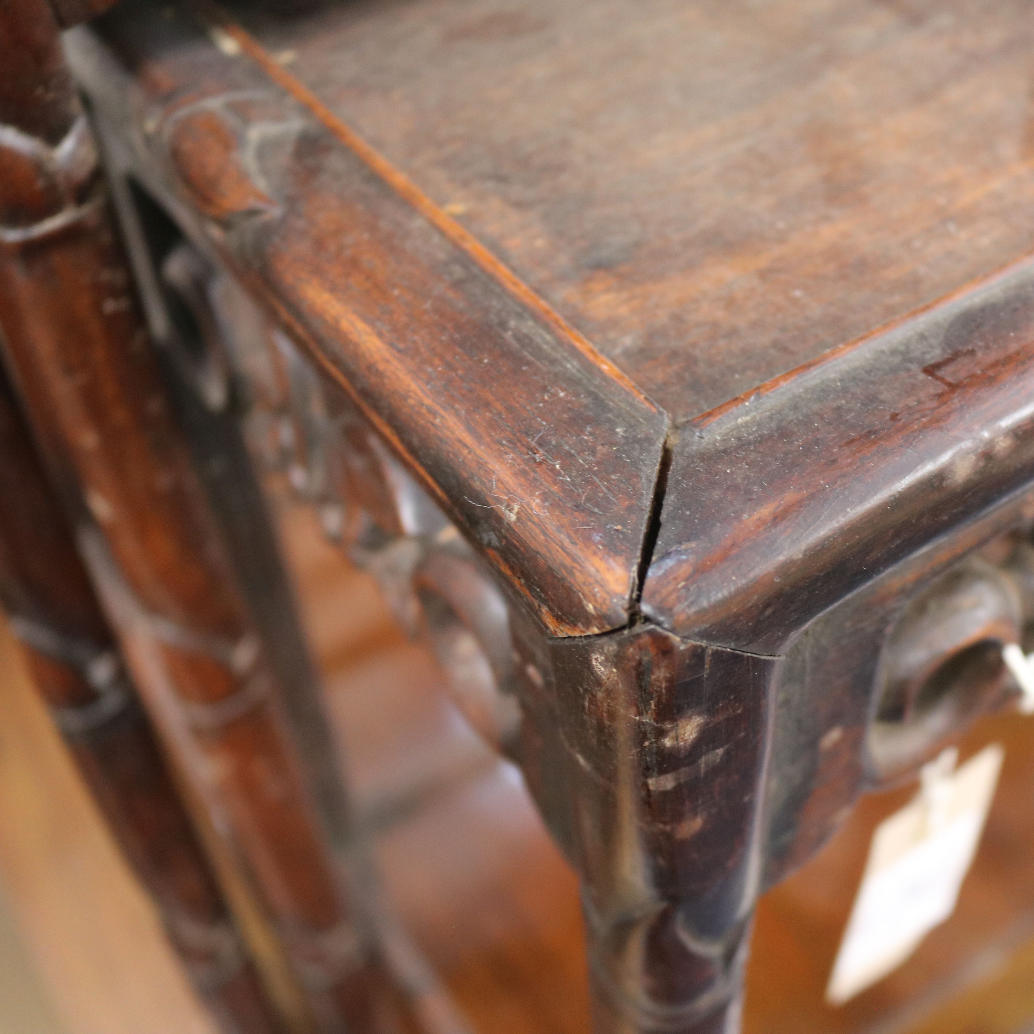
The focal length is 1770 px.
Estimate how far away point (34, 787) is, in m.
0.361
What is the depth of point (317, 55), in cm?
21.1
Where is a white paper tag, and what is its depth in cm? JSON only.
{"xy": [916, 871], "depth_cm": 28.6}
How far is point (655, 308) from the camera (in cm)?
18.0
